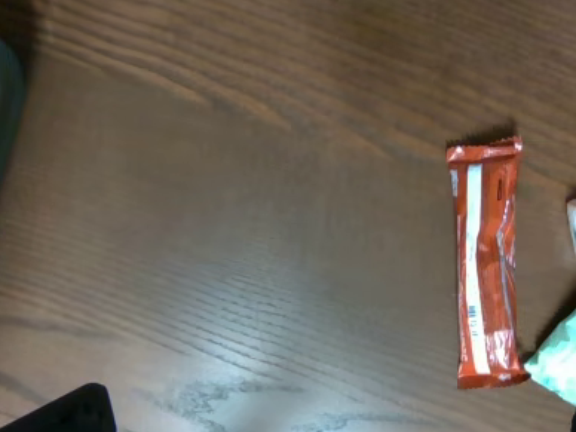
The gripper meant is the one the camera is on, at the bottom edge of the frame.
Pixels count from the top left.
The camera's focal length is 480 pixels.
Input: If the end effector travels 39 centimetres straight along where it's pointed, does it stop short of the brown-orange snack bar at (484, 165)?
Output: no
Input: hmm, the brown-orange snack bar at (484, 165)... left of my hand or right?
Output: right
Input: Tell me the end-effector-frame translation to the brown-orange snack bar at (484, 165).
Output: right: 10.0 centimetres; down: 2.8 centimetres; forward: 25.5 centimetres
